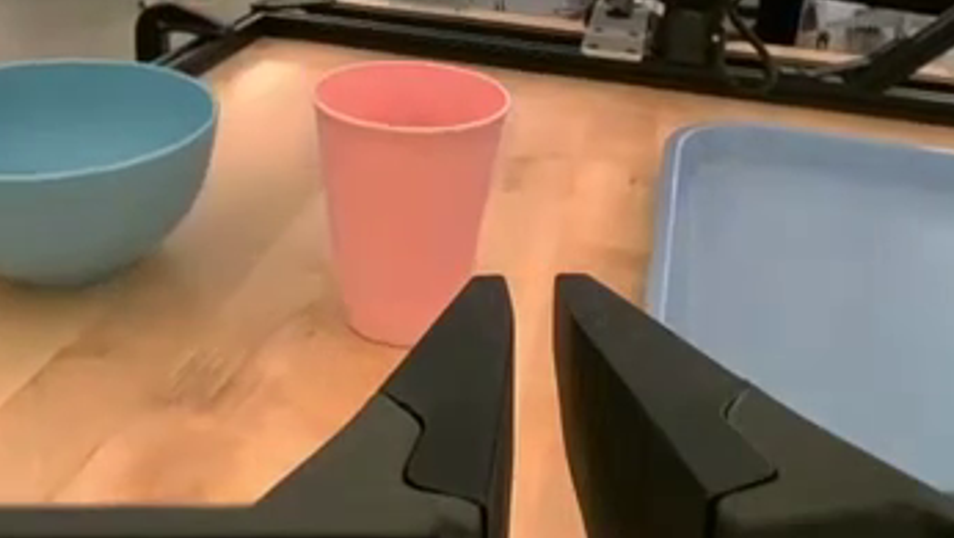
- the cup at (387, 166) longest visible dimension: 12 centimeters
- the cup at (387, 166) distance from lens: 34 centimeters
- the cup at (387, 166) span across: 7 centimeters
